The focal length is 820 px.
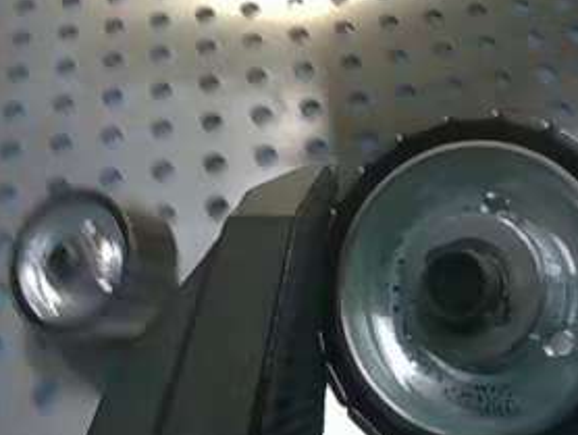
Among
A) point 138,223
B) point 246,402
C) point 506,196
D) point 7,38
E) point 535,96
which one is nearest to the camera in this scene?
point 246,402

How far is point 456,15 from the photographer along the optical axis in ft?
0.856

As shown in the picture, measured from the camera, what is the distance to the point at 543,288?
0.084 m

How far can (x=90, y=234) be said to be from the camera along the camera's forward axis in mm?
203

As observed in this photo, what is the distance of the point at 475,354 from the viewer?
0.087 m

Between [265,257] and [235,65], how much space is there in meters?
0.180

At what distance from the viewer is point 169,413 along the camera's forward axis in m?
0.068

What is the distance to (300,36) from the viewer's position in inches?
10.46

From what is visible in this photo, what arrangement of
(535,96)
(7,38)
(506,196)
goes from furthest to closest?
(7,38)
(535,96)
(506,196)

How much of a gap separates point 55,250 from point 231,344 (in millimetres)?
140

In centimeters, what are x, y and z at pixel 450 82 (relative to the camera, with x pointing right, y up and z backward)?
(5.1, 4.2, -24.9)

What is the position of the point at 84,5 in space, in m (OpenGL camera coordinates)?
(-0.069, 0.072, -0.278)

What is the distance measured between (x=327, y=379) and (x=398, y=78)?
16.9cm

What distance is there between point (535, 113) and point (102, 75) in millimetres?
136

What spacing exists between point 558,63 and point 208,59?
11.2cm

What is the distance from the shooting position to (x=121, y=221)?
0.662 ft

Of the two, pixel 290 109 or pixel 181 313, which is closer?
pixel 181 313

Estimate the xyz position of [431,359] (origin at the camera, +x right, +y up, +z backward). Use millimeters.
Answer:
(16, -15, -90)

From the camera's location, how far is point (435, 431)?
89mm

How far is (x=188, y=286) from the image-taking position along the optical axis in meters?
0.084

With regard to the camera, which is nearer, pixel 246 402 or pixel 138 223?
pixel 246 402
